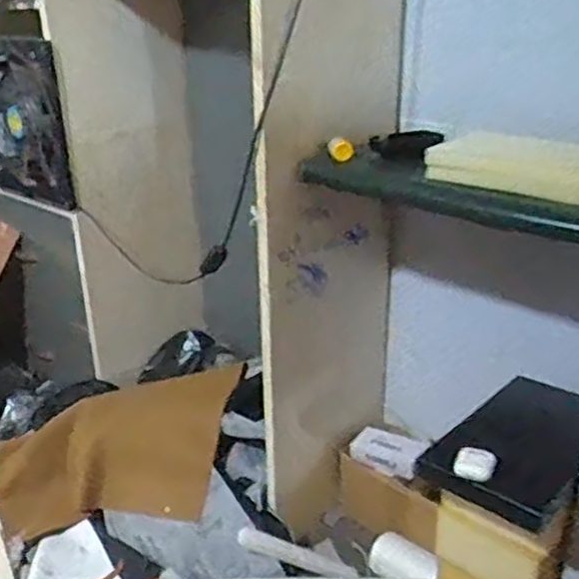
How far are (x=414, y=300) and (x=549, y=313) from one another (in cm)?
22.8

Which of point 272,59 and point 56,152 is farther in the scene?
point 56,152

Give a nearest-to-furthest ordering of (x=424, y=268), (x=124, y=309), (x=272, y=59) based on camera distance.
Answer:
1. (x=272, y=59)
2. (x=424, y=268)
3. (x=124, y=309)

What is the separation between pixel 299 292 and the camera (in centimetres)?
110.1

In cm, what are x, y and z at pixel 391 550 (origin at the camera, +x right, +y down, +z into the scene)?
(16.7, 42.8, 114.9)

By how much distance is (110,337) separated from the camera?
4.698 ft

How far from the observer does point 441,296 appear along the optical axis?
3.966 ft

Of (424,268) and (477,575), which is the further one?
(424,268)

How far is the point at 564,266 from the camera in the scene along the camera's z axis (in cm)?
95.5

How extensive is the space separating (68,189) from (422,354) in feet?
2.32

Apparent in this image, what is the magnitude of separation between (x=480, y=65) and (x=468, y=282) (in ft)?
1.09

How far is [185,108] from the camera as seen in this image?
1.42 meters

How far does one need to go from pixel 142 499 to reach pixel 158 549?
0.414 ft

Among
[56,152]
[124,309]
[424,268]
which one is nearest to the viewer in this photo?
[424,268]

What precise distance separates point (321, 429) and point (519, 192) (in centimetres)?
55.3

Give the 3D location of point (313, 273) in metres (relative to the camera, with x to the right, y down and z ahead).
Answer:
(0.036, -0.023, 1.092)

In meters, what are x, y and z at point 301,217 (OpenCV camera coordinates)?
(0.018, -0.112, 1.126)

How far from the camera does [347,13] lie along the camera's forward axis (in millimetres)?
1003

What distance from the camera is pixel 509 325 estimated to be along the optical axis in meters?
1.17

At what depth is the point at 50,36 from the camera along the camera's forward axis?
1.20 metres

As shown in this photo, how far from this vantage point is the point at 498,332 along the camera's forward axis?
1.19m

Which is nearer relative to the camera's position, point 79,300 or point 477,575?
point 477,575

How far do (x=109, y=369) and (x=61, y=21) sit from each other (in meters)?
0.65
